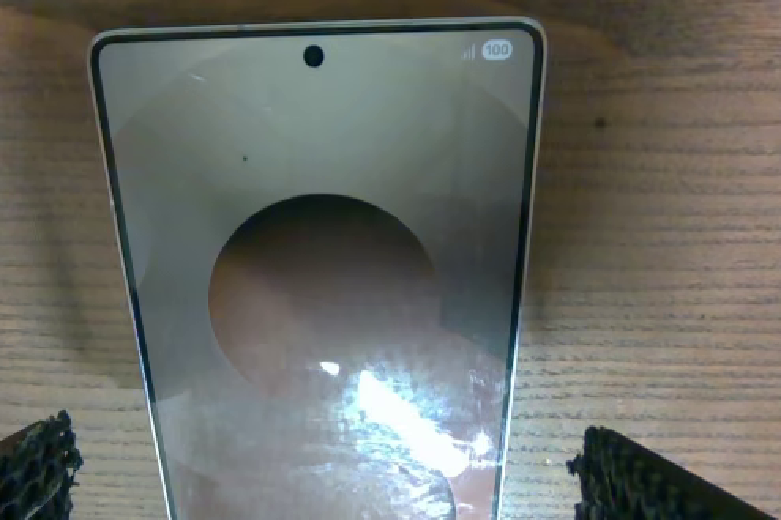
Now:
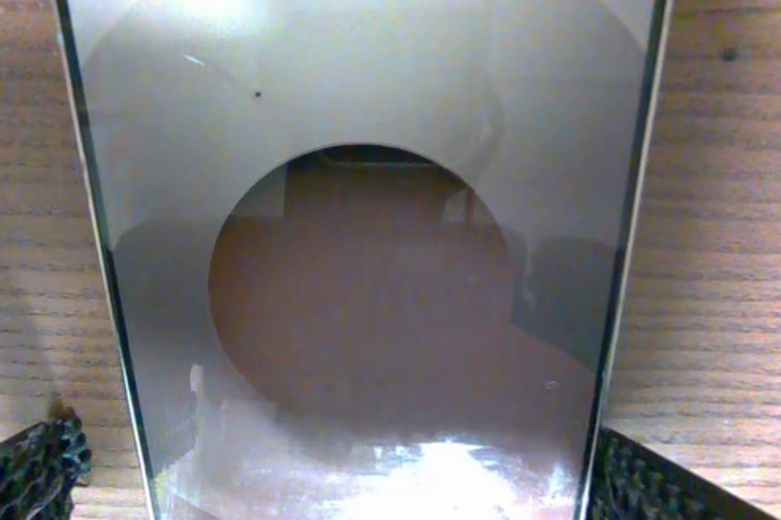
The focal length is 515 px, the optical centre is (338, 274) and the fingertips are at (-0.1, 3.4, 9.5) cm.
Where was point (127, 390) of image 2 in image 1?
[144, 381]
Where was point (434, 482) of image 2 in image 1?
[385, 450]
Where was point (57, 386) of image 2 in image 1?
[85, 379]
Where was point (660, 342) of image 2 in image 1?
[563, 339]
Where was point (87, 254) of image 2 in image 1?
[117, 273]
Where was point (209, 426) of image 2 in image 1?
[209, 409]
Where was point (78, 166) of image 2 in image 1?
[110, 206]
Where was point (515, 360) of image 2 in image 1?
[445, 354]
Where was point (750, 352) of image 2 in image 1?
[634, 346]
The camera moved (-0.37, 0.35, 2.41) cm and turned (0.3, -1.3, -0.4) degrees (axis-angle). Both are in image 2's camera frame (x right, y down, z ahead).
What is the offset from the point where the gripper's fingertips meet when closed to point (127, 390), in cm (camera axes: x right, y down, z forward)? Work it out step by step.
In image 1: (144, 381)
Lens distortion: small
Corrected for the turn = (144, 381) rotated by (-0.3, 1.3, 0.4) degrees = (156, 382)
Disparity in x = 156 - 127 = 29 px
Pixels from centre = 156 - 338 = -182 px
Depth = (focal length · move right - pixels from centre · move ahead) / disparity = (515 · (-0.37) - (-182) · 2.41) / 29 = (-190.55 - (-438.62)) / 29 = 248.07 / 29 = 8.6 cm
Right of the camera = (x - centre x) · depth / focal length = (127 - 338) · 8.6 / 515 = -3.5 cm
Down from the camera = (y - centre y) · depth / focal length = (390 - 274) · 8.6 / 515 = 1.9 cm
Offset = (right, down, depth) - fingertips = (-3.5, 1.9, 8.6) - (-0.1, 3.4, 9.5) = (-3.4, -1.5, -0.9) cm
Is that point where the fingertips would close? maybe
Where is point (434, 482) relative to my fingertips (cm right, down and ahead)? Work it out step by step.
In image 1: (385, 450)
Lens distortion: small
Corrected for the turn = (385, 450) rotated by (-0.3, 1.3, 0.4) degrees = (396, 454)
Disparity in x = 396 - 434 = -38 px
Pixels from centre = 396 - 338 = 58 px
Depth = (focal length · move right - pixels from centre · move ahead) / disparity = (515 · (-0.37) - 58 · 2.41) / (-38) = (-190.55 - 139.78) / (-38) = -330.33 / (-38) = 8.7 cm
Right of the camera = (x - centre x) · depth / focal length = (434 - 338) · 8.7 / 515 = 1.6 cm
Down from the camera = (y - centre y) · depth / focal length = (482 - 274) · 8.7 / 515 = 3.5 cm
Offset = (right, down, depth) - fingertips = (1.6, 3.5, 8.7) - (-0.1, 3.4, 9.5) = (1.7, 0.1, -0.8) cm
Is that point where the fingertips would close? yes
